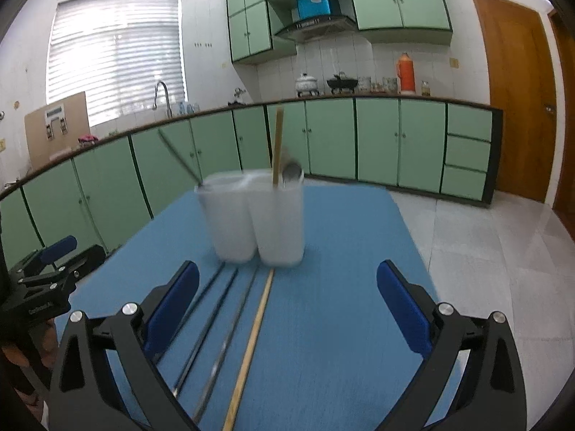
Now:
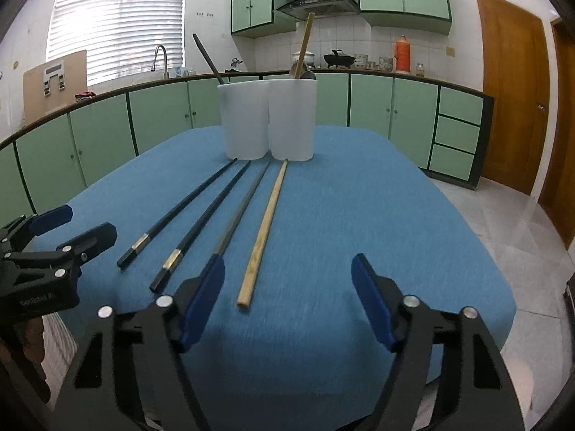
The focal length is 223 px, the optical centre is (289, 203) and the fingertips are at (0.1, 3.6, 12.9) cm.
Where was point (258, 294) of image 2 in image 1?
out of view
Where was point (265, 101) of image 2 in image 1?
[246, 208]
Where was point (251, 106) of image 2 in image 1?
[233, 213]
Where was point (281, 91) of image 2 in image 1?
[261, 201]
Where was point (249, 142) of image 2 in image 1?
[236, 243]
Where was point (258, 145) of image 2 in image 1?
[245, 245]
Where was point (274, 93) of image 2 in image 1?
[255, 202]
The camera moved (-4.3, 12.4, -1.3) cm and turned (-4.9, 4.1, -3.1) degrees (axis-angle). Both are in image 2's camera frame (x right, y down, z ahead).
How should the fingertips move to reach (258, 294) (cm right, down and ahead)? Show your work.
In image 1: out of view, so can't triangulate
Estimated depth ≈ 13.0 cm
Right of the camera ≈ -1.9 cm
Down from the camera ≈ 5.7 cm
From the fingertips = (right, down, depth) − fingertips = (-1.9, 5.7, 13.0) − (0.1, 3.6, 12.9) = (-2.0, 2.1, 0.1) cm
Between the fingers? no
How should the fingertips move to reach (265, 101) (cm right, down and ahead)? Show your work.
In image 1: (246, 208)
Lens distortion: too large to triangulate
Estimated depth ≈ 29.9 cm
Right of the camera ≈ -3.5 cm
Down from the camera ≈ -14.9 cm
From the fingertips = (right, down, depth) − fingertips = (-3.5, -14.9, 29.9) − (0.1, 3.6, 12.9) = (-3.6, -18.5, 17.0) cm
Between the fingers? no
